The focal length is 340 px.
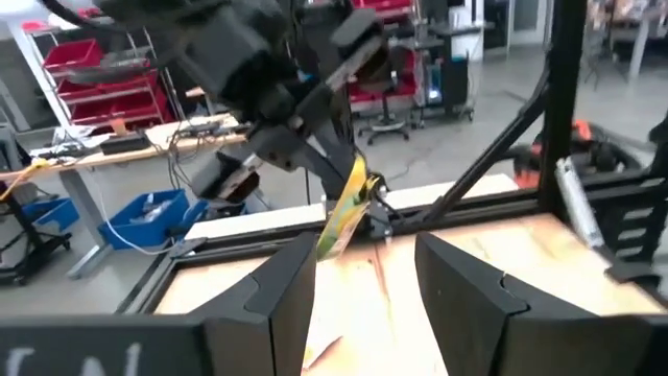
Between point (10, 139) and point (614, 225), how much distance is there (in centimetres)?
281.2

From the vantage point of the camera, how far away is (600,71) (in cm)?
456.5

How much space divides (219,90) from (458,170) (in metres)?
2.81

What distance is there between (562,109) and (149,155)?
196.6 cm

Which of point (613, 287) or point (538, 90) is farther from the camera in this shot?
point (538, 90)

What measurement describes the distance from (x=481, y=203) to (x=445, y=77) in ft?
11.43

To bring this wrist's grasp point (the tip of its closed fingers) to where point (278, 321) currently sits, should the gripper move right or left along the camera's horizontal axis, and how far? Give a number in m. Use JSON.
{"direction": "left", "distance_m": 0.021}

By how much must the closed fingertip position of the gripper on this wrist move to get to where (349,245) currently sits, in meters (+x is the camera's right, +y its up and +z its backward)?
(0.013, -0.086, -0.537)

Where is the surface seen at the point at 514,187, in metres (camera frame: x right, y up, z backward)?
(0.382, 0.008, -0.724)

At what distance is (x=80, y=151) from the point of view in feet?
6.75

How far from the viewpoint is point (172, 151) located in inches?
73.05

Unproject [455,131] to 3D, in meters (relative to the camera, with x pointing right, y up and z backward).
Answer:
(1.293, 0.652, -3.671)

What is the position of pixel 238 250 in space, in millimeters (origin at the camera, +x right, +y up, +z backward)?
(-196, -118, -675)

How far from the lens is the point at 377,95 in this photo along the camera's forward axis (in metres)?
4.08

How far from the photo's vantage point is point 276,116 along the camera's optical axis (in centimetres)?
23.8

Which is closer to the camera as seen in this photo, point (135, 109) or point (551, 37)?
point (551, 37)

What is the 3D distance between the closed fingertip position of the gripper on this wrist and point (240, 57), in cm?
14.6

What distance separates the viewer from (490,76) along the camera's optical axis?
517.3cm

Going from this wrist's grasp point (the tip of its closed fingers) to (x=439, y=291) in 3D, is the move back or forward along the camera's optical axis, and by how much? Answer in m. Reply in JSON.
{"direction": "back", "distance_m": 0.025}

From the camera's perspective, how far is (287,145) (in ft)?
0.77

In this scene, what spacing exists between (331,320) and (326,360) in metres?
0.07

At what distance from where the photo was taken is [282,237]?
0.69 metres

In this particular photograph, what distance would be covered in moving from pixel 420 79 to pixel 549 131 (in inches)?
145.94

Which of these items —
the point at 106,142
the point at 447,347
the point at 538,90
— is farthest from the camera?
the point at 106,142

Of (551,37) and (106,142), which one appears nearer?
(551,37)

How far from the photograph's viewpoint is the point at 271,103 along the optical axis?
0.23 meters

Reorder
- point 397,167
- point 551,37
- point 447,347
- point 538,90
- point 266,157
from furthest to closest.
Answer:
1. point 397,167
2. point 538,90
3. point 551,37
4. point 266,157
5. point 447,347
